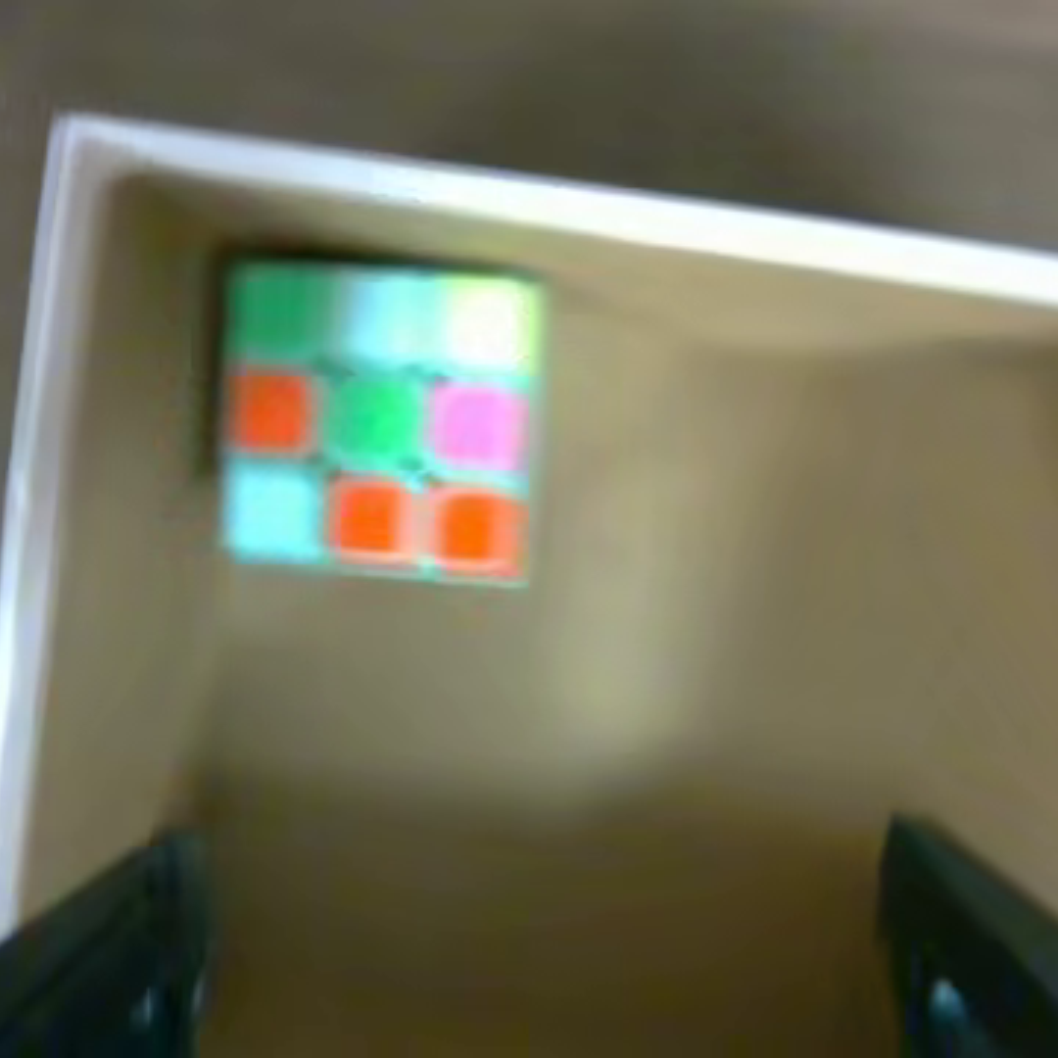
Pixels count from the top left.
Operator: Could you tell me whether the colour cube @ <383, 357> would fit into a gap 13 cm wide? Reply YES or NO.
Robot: YES
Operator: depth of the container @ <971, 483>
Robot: 23.5 cm
